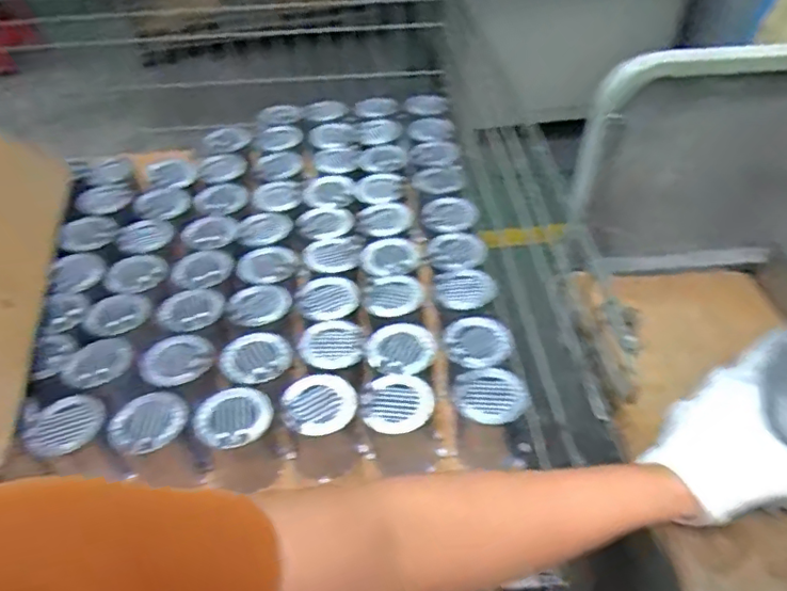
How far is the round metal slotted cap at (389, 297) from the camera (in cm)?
91.6
